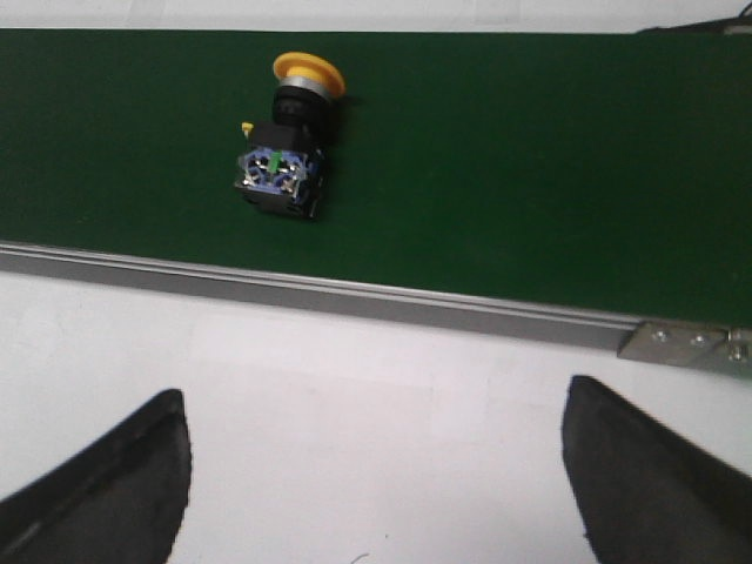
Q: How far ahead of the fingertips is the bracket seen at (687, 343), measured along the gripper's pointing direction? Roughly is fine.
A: I'd say 13 centimetres.
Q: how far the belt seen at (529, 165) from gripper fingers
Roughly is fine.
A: About 20 centimetres straight-line.
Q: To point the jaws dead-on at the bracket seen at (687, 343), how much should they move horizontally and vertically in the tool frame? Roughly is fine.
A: You'd move 14 centimetres right and 5 centimetres down.
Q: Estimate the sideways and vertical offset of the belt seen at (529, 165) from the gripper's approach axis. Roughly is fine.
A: The gripper should go 7 centimetres right and 2 centimetres up.
